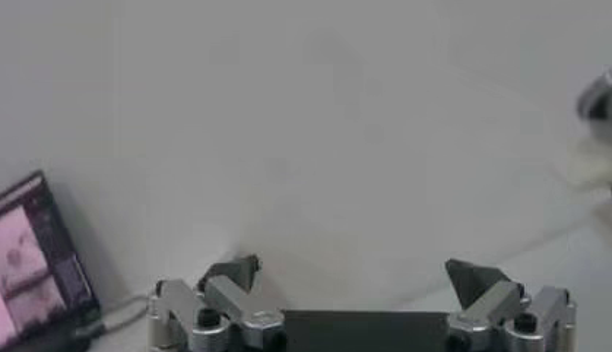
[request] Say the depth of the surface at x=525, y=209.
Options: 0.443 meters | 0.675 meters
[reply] 0.675 meters
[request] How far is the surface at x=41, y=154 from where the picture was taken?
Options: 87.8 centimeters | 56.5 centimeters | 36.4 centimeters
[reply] 87.8 centimeters
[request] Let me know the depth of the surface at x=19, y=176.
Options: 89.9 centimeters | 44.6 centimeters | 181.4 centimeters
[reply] 89.9 centimeters
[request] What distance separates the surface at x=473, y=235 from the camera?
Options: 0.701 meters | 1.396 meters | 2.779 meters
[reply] 0.701 meters
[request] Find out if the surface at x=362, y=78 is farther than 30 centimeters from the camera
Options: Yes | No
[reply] Yes
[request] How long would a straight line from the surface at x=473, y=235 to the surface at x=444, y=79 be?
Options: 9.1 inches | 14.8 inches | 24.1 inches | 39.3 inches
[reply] 9.1 inches
